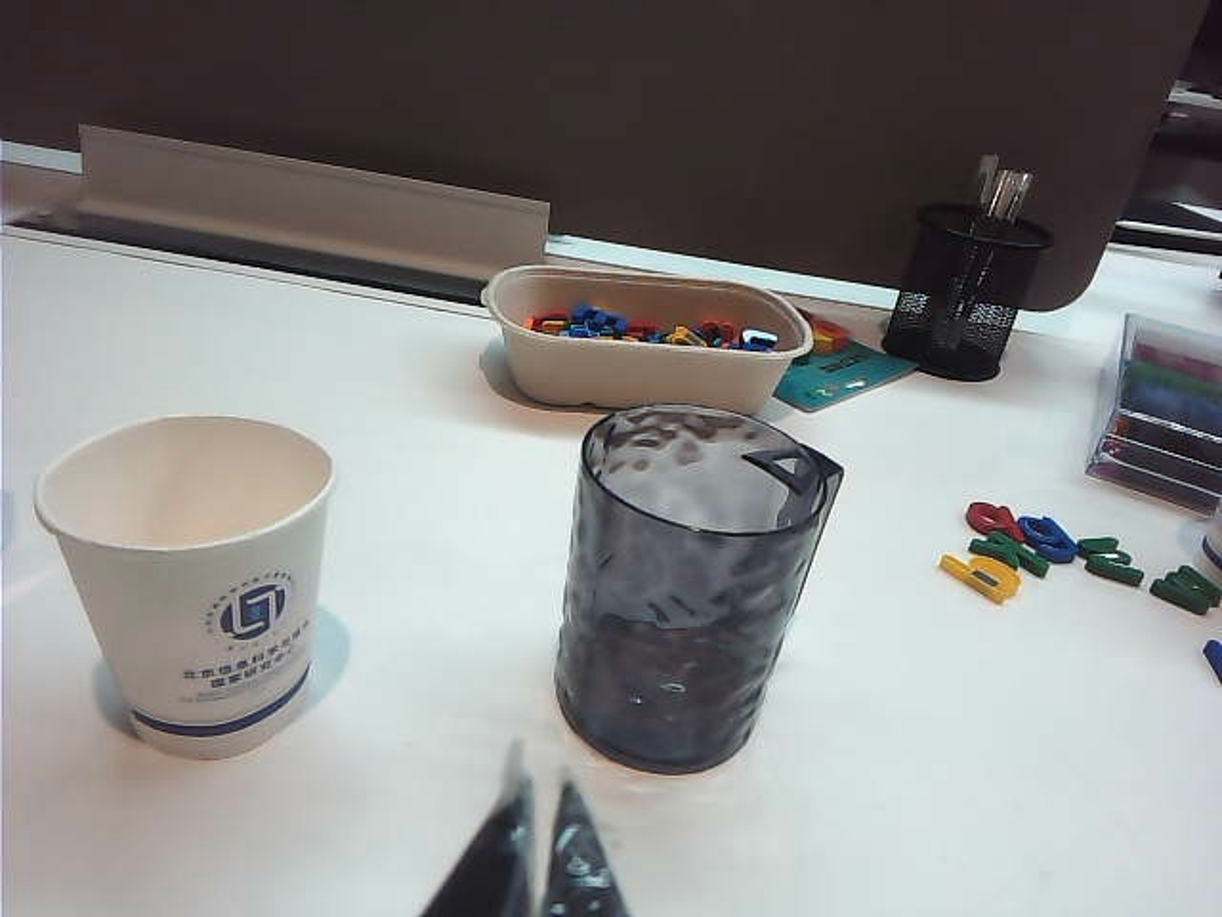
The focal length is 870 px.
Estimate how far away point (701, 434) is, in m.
0.300
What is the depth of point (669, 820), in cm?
26.5
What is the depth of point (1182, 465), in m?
0.479
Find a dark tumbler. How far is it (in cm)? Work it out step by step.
Position in the image: (701, 507)
Edge pixels: (607, 753), (729, 413)
Size in pixels = √((729 - 607)² + (753 - 413)²) = 361 px
True size ≈ 11.9 cm
Distance = focal length · true size / size in pixels = 870 · 11.9 / 361 = 28.7 cm
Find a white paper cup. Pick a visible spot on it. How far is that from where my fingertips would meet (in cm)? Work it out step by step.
Where the fingertips would meet: at (540, 794), depth ≈ 9.6 cm
White paper cup: at (188, 520), depth ≈ 27.9 cm
Forward = object depth - fingertip depth = 27.9 - 9.6 = 18.3 cm
Right of the fingertips ≈ -13.0 cm
Down from the fingertips ≈ -1.6 cm
Straight-line distance = √(forward² + right² + down²) = √(18.3² + (-13.0)² + (-1.6)²) = 22.5 cm
